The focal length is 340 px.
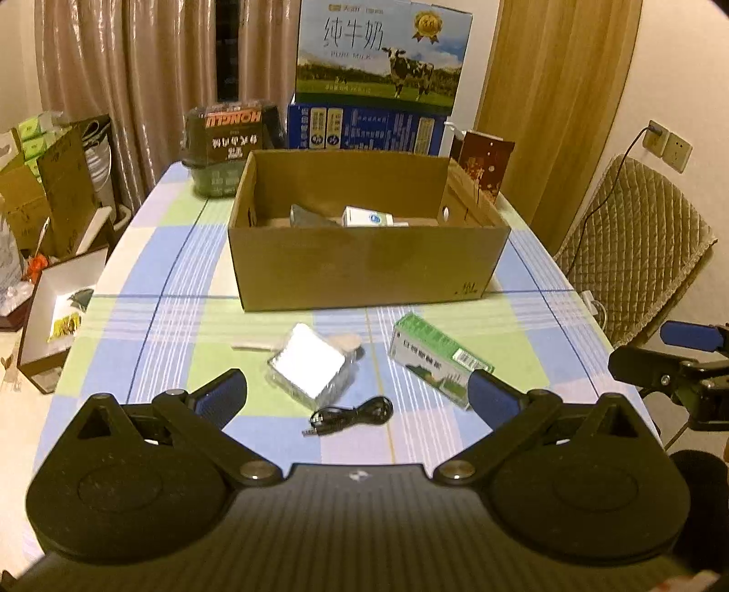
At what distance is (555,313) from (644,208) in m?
0.56

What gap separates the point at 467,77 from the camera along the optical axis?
73.8 cm

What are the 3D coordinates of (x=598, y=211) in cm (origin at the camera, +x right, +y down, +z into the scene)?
(72.2, -23.8, 81.9)

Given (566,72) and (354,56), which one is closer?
(354,56)

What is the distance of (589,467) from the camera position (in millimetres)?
51

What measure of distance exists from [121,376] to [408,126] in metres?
0.58

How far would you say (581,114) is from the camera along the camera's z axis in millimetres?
730

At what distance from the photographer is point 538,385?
37.4 cm

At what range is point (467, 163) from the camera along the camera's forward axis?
583 mm

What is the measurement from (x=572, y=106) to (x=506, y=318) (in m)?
0.73

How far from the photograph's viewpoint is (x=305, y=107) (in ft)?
1.64

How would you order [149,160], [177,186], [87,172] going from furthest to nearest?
[149,160] → [87,172] → [177,186]

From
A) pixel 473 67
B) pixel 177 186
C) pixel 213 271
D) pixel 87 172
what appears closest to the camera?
pixel 213 271

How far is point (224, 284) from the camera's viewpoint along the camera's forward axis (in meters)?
0.45

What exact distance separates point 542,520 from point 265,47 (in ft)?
5.29

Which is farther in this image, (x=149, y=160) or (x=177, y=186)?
(x=149, y=160)

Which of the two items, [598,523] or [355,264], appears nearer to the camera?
[598,523]

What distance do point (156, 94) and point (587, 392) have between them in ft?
5.83

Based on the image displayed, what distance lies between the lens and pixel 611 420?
0.233 feet

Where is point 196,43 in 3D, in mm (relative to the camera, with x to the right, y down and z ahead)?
(-707, -1076, 1054)

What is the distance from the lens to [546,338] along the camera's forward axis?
43.4cm

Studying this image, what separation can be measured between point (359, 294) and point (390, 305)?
2.06 inches

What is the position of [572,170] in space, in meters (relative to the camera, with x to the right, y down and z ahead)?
(0.672, -0.381, 0.868)
